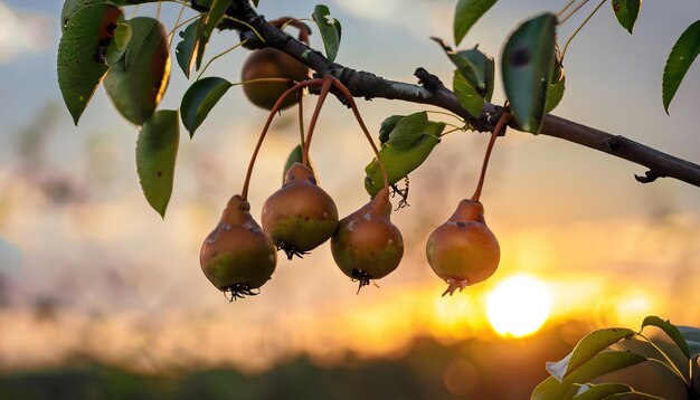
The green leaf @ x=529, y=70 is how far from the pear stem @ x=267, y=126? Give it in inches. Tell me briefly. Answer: About 7 in, straight-line.
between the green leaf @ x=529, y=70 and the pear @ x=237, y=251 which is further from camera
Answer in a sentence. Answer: The pear is further away.
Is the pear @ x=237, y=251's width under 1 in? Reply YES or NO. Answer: NO
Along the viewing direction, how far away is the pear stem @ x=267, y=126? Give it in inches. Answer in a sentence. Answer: I'd say 26 in.
